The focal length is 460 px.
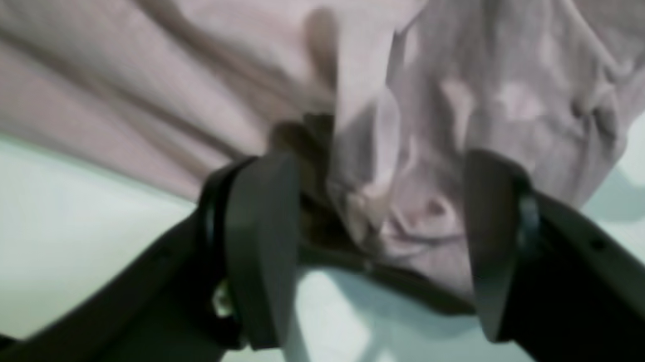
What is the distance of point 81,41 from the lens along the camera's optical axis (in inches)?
7.27

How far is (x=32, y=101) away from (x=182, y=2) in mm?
84

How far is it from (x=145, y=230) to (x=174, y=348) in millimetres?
158

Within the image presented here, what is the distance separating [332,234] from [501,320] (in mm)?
99

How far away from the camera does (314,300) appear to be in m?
0.22

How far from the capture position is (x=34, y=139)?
0.21m

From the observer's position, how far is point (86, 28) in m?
0.18

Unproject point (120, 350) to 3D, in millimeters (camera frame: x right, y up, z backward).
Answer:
(-27, -23, -65)

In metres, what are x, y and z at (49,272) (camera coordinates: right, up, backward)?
(-0.130, -0.045, -0.234)

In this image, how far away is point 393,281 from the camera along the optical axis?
0.22 m

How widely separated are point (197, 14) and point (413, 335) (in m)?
0.17

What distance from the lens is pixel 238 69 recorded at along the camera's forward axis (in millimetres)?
185

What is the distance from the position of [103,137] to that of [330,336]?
0.454ft

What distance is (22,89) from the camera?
8.11 inches

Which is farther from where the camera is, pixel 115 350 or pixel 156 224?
pixel 156 224

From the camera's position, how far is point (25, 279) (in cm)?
23.6

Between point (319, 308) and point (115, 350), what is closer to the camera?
point (115, 350)

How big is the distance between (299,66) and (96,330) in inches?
5.14

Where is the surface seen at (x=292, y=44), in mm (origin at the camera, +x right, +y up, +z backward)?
(-10, 51, -177)

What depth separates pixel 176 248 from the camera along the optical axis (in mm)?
87
